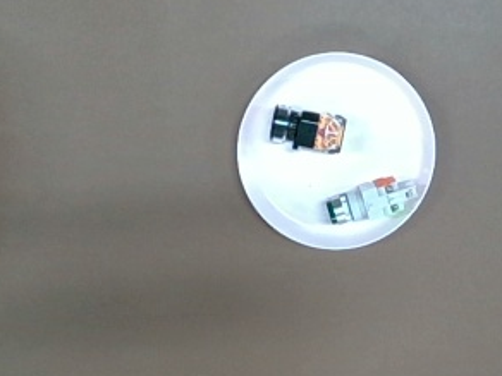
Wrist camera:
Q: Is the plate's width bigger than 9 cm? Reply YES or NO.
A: YES.
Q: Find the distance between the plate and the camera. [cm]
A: 62.6
